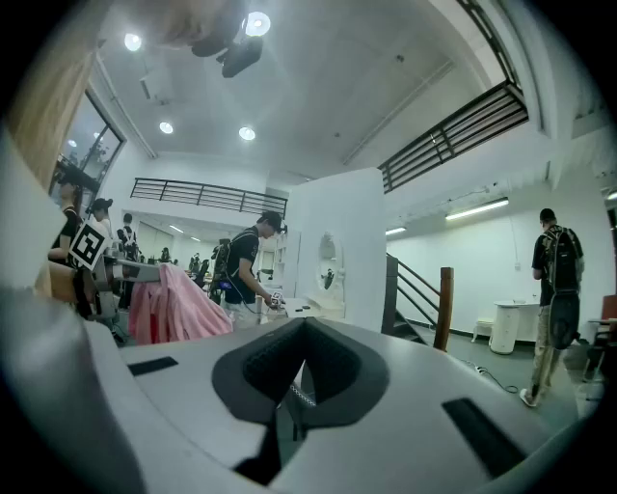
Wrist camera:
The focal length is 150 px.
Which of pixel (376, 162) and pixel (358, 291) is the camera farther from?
pixel (376, 162)
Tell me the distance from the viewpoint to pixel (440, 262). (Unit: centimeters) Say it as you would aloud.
two hundred fifty-six centimetres
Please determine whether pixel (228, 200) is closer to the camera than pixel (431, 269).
no
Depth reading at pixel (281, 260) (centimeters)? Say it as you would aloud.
three hundred six centimetres
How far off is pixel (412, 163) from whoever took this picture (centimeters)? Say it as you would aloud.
two hundred twenty-nine centimetres
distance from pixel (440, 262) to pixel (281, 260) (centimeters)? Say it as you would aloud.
three hundred fifty-two centimetres
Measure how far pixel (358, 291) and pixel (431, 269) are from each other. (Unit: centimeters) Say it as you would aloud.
two hundred ninety-one centimetres
